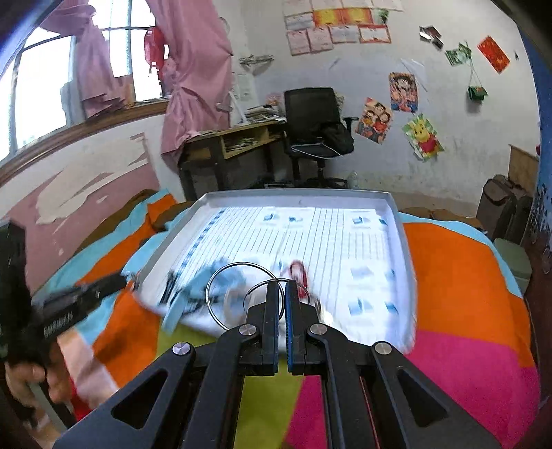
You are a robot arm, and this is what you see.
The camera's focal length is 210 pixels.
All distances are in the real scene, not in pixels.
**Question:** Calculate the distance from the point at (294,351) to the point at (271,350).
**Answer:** 0.9 cm.

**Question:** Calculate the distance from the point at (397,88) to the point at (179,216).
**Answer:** 184.9 cm.

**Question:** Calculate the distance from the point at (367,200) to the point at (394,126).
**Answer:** 165.9 cm.

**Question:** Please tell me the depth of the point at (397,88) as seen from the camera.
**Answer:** 124.8 cm.

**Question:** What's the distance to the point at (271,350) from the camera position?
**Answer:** 7.1 cm.

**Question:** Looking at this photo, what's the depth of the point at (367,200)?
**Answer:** 31.1 cm.

